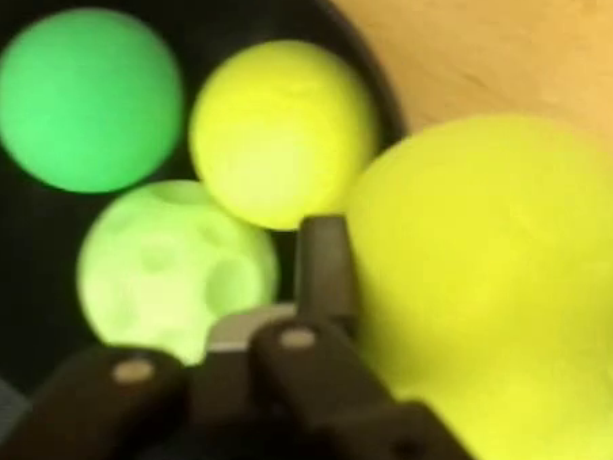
Who's closer to the camera, pixel column 525, row 296 or pixel column 269, row 166?
Answer:
pixel column 525, row 296
Estimate how far from the lens pixel column 448, row 3 is. (Unit: mm)
Answer:
321
Please compute the straight-line distance between pixel column 373, row 29 and pixel column 448, row 3. (Unit: mm)
Answer:
26
